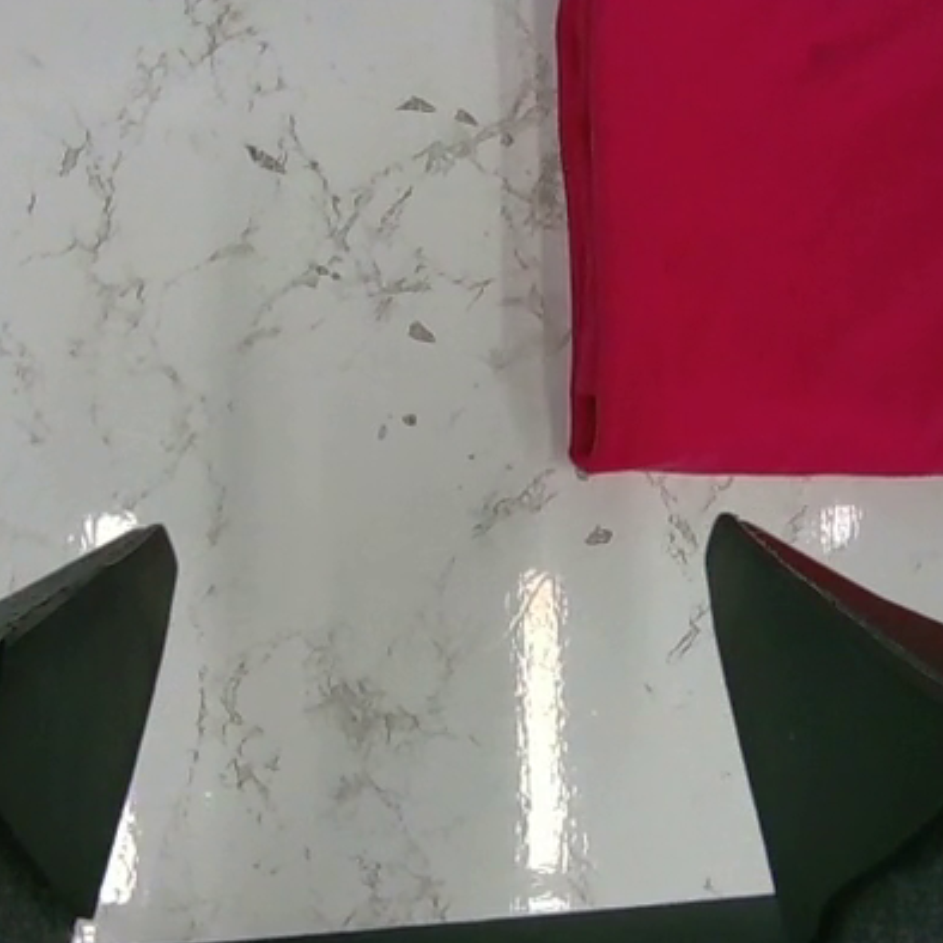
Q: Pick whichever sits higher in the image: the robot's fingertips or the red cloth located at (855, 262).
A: The red cloth located at (855, 262)
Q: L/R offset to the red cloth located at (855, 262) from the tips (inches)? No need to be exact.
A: Right 7 in
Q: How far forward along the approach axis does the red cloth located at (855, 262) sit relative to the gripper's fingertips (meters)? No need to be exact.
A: 0.21 m
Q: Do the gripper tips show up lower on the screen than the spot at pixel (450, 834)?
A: No
